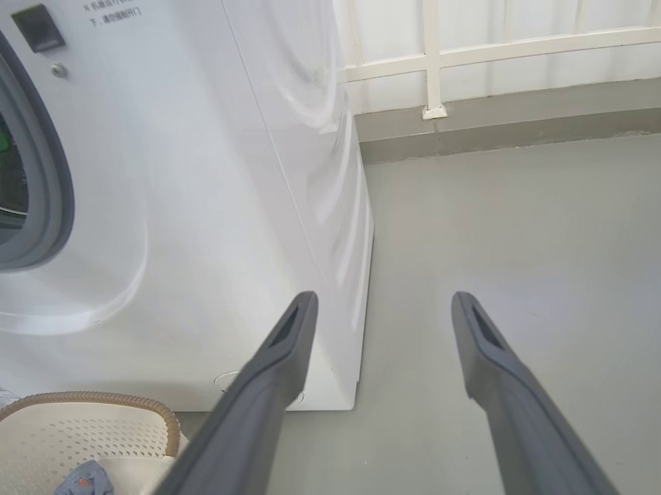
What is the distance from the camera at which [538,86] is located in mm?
916

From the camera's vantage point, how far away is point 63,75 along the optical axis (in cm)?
20.5

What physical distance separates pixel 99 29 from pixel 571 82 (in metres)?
1.15

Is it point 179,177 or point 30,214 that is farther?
point 30,214

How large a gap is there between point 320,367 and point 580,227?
1.793 feet

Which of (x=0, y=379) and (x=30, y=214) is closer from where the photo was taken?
(x=30, y=214)

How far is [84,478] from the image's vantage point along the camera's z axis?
0.43m

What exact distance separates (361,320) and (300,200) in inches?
10.46

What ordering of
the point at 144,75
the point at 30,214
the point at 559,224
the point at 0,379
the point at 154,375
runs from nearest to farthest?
the point at 144,75, the point at 30,214, the point at 154,375, the point at 0,379, the point at 559,224

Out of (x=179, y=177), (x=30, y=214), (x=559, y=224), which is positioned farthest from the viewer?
(x=559, y=224)

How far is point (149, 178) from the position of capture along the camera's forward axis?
0.730ft

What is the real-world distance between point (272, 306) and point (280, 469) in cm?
24.3

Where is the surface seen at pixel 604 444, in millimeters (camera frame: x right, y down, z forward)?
(294, 214, 322)

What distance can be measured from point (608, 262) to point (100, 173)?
66.5cm

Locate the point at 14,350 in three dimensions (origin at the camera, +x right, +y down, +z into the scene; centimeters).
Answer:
(-35.9, 11.8, 41.4)

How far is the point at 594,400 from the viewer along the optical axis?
0.36m

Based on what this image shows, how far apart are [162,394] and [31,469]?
184mm

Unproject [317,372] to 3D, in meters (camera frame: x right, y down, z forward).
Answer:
(-0.013, 0.133, 0.359)

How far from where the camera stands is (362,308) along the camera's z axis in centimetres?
51.6

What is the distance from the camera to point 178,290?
0.960 feet

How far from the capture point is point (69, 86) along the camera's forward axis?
20.9cm

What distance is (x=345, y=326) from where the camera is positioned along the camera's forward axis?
0.41 m

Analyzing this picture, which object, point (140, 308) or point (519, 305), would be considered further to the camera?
point (519, 305)
